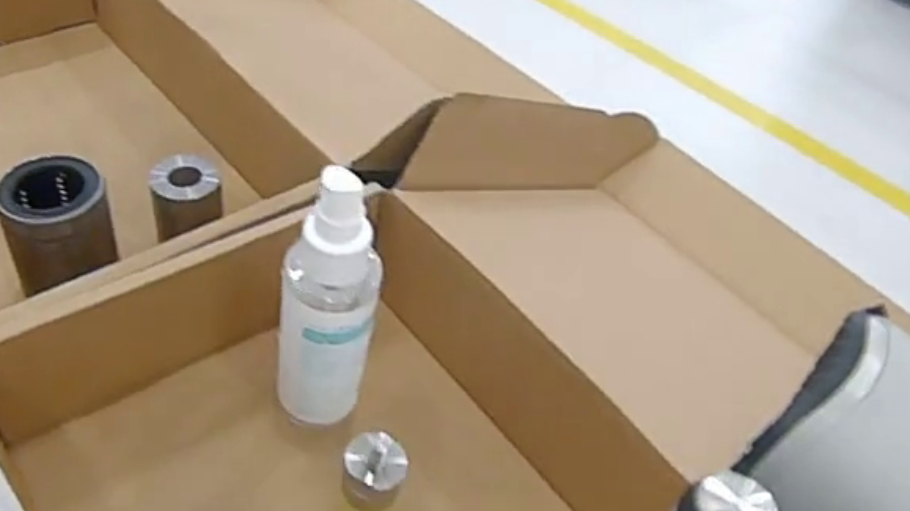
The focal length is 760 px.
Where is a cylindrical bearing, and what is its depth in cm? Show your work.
Position in the image: (55, 220)
Edge pixels: (5, 235), (108, 201)
Span in the image = √((108 - 5)² + (235 - 201)²) = 108 px
True span ≈ 4.9 cm
Depth = focal length · true span / span in the image = 760 · 4.9 / 108 = 34.5 cm
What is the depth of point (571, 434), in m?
0.333
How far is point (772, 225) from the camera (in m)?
0.480
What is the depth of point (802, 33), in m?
2.215
